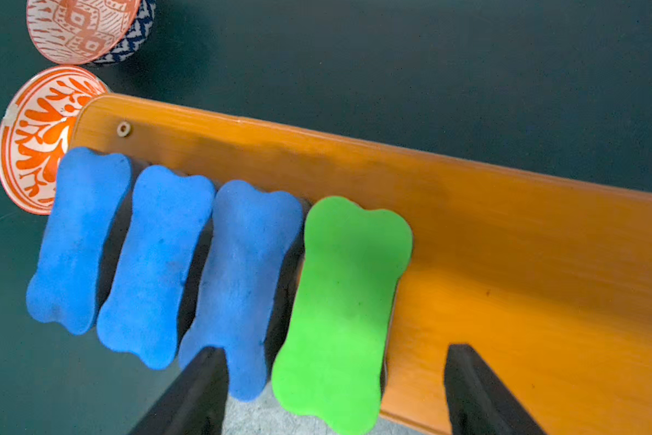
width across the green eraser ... 3.5 cm
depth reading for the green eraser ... 13.3 cm
